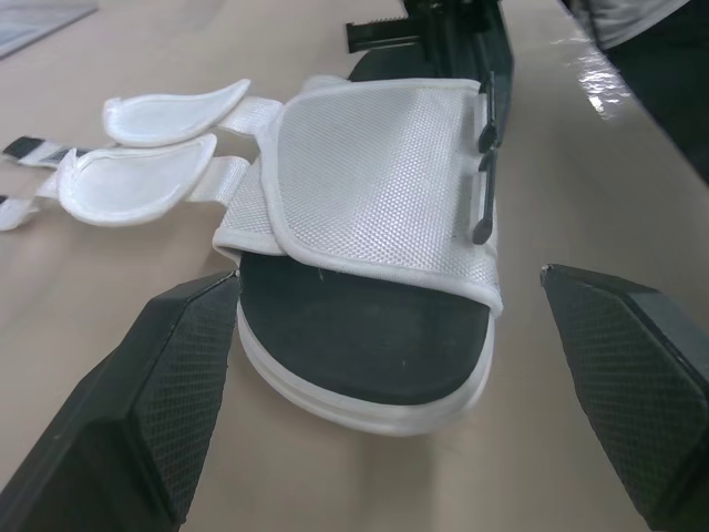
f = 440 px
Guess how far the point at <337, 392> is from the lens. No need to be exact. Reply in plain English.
Its depth is about 0.13 m.

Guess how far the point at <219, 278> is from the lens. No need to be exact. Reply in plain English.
Its depth is about 0.09 m.

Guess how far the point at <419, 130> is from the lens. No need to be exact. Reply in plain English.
Its depth is about 0.18 m.

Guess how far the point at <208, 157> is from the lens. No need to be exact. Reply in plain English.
Its depth is about 0.20 m.

